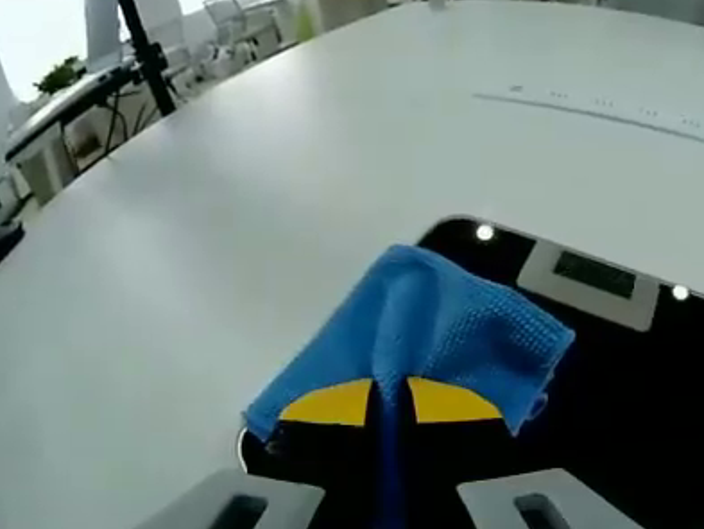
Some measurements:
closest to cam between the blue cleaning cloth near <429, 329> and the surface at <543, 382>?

The surface at <543, 382>

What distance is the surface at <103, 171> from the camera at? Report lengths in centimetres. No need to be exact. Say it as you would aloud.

Forty-two centimetres

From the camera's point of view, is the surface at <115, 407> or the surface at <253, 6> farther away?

The surface at <253, 6>

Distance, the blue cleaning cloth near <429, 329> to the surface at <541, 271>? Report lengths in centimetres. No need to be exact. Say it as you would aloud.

Seven centimetres

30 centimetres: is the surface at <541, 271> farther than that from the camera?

No

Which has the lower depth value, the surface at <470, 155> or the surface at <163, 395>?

The surface at <163, 395>

